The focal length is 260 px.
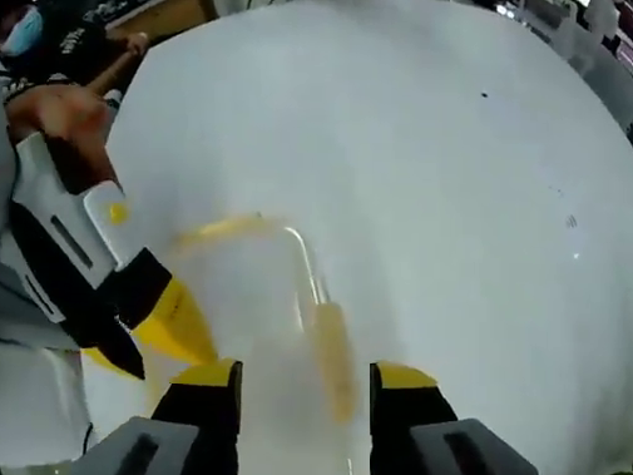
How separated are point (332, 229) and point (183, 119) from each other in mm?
260

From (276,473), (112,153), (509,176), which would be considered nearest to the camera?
(276,473)

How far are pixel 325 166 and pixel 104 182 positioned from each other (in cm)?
20.3

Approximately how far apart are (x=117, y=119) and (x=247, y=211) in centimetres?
35.9

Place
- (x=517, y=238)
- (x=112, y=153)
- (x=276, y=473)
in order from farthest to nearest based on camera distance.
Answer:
1. (x=112, y=153)
2. (x=517, y=238)
3. (x=276, y=473)

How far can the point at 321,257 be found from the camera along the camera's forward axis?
0.217m

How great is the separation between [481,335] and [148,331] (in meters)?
0.232

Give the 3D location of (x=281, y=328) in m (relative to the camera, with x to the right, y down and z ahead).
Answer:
(-0.027, 0.072, 0.198)

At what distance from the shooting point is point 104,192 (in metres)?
0.073

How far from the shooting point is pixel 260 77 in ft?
1.060

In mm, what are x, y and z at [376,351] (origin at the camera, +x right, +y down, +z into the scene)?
(47, 86, 186)

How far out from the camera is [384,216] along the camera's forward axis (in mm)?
227

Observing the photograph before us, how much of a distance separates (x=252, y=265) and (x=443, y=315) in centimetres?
16.4

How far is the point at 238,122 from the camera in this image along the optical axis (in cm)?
28.7

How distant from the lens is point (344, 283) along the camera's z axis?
0.682 feet

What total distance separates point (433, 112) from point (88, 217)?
337 mm

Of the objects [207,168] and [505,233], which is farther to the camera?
[207,168]

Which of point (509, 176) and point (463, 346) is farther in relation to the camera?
point (509, 176)

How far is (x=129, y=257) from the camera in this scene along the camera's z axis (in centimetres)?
7.7

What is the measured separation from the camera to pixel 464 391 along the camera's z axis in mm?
165

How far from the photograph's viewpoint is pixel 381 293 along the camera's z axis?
202 millimetres

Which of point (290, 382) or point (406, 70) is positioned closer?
point (290, 382)

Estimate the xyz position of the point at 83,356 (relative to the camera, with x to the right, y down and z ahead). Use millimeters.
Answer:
(-263, 134, 190)
